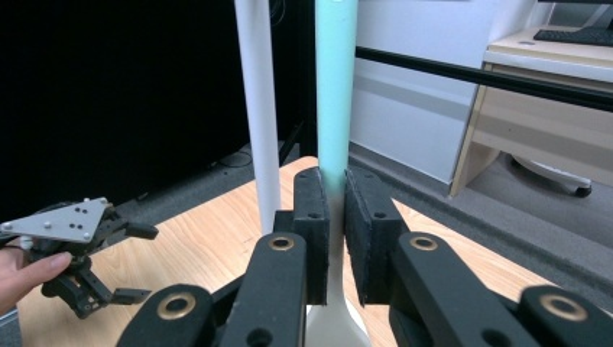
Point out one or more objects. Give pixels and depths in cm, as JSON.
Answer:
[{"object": "teal handle", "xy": [336, 87], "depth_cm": 8.6}, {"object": "tall pole", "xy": [259, 101], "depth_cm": 19.6}]

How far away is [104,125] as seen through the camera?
1305 mm

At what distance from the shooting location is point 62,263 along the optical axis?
1.082 feet

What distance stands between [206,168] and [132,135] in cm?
45.8

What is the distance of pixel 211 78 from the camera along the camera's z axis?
157.3cm

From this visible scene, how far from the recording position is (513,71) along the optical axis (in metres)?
1.18

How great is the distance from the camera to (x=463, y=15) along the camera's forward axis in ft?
4.01

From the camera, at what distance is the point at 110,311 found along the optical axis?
0.43m

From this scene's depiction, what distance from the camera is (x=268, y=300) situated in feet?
0.18

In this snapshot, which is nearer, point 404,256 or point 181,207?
point 404,256

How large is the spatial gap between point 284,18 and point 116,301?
160.4cm

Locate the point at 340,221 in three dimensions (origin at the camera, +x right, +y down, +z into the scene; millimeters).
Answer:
(12, 17, 111)

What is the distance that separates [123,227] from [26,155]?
1.09 m

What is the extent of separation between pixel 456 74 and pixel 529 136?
0.49 metres

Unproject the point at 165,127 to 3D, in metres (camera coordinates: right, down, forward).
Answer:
(-0.675, -0.217, 1.508)

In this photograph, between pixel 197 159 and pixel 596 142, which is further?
pixel 197 159

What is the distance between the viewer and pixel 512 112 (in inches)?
49.47

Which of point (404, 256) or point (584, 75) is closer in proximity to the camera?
point (404, 256)
